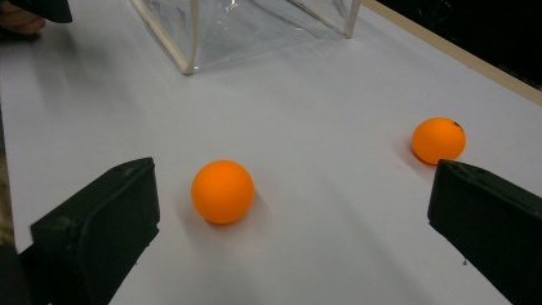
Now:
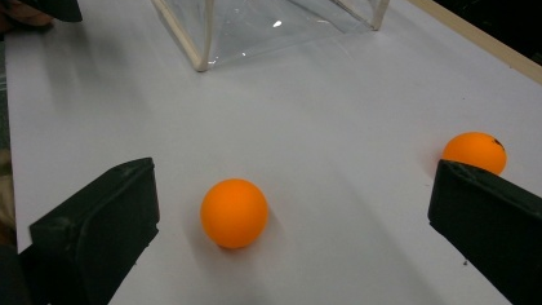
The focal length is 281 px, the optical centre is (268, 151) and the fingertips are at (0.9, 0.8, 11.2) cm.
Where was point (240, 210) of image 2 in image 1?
[229, 186]
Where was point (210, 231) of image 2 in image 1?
[201, 208]
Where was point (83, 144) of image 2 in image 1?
[76, 141]
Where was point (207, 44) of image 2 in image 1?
[193, 51]
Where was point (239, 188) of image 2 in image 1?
[227, 168]
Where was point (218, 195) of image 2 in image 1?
[208, 175]
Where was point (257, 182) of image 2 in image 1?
[244, 164]
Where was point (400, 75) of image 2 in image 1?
[372, 76]
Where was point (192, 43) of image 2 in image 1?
[179, 50]
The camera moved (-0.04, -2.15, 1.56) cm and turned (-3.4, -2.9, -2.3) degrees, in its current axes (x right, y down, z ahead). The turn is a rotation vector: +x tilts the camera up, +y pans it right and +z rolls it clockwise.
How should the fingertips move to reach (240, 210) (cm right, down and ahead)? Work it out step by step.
Match in image 1: (229, 186)
Lens distortion: small
With the camera's turn undone = (229, 186) rotated by (3.4, 2.9, 2.3) degrees = (243, 168)
Parallax in y = 168 - 210 = -42 px
Pixels from centre = 168 - 151 = 17 px
Depth = (focal length * move down - pixels from centre * move ahead) / parallax = (281 * (-2.15) - 17 * 1.56) / (-42) = (-604.15 - 26.52) / (-42) = -630.67 / (-42) = 15.0 cm
Right of the camera = (x - centre x) * depth / focal length = (240 - 268) * 15.0 / 281 = -1.5 cm
Down from the camera = (y - centre y) * depth / focal length = (210 - 151) * 15.0 / 281 = 3.1 cm
Offset = (right, down, depth) - fingertips = (-1.5, 3.1, 15.0) - (0.9, 0.8, 11.2) = (-2.4, 2.3, 3.8) cm
Would closing now pinch that exact spot? no
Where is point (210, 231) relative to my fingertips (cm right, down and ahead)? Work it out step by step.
Match in image 1: (201, 208)
Lens distortion: small
With the camera's turn undone = (201, 208) rotated by (3.4, 2.9, 2.3) degrees = (215, 188)
Parallax in y = 188 - 231 = -43 px
Pixels from centre = 188 - 151 = 37 px
Depth = (focal length * move down - pixels from centre * move ahead) / parallax = (281 * (-2.15) - 37 * 1.56) / (-43) = (-604.15 - 57.72) / (-43) = -661.87 / (-43) = 15.4 cm
Right of the camera = (x - centre x) * depth / focal length = (210 - 268) * 15.4 / 281 = -3.2 cm
Down from the camera = (y - centre y) * depth / focal length = (231 - 151) * 15.4 / 281 = 4.4 cm
Offset = (right, down, depth) - fingertips = (-3.2, 4.4, 15.4) - (0.9, 0.8, 11.2) = (-4.1, 3.6, 4.2) cm
Would closing now pinch that exact spot? no
